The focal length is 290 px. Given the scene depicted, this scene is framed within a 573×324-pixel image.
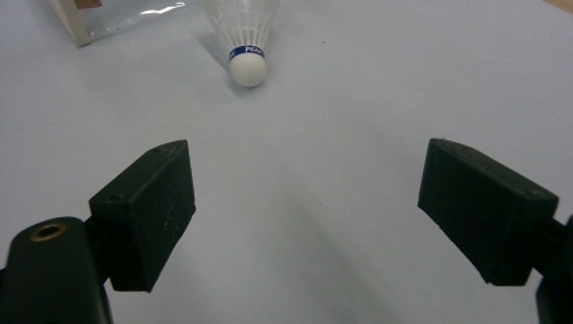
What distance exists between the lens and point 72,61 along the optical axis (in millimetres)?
236

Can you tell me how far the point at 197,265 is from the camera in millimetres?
154

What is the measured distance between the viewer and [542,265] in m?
0.068

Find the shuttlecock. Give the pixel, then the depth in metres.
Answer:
(246, 41), 0.207 metres

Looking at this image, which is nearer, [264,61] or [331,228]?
[331,228]

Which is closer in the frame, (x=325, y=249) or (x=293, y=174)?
(x=325, y=249)

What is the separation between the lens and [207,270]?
15.3 centimetres

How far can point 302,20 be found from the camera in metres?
0.264

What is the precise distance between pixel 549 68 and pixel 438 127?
4.71 inches

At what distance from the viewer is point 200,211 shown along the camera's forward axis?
0.557 feet

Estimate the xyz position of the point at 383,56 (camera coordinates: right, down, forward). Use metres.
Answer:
(0.079, -0.087, 0.240)

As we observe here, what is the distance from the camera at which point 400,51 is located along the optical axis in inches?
9.53

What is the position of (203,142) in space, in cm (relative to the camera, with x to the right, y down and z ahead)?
(-5.5, -1.3, 19.5)

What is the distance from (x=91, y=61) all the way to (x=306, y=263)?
0.756 feet

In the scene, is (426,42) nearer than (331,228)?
No

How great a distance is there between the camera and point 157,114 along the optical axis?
207mm

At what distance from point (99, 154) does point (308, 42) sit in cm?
18.0

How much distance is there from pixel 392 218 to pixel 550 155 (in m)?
0.118
